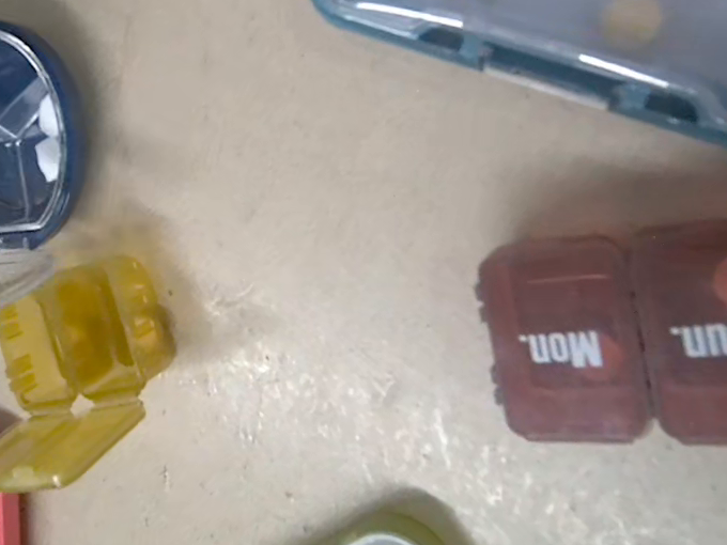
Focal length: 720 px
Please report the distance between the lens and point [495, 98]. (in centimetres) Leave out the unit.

18.6

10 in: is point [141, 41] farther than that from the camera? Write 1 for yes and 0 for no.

0

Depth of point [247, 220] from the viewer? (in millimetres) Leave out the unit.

213

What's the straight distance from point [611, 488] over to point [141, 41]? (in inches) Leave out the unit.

6.6

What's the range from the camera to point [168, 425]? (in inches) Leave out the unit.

9.4

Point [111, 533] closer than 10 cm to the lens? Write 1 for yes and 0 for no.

0

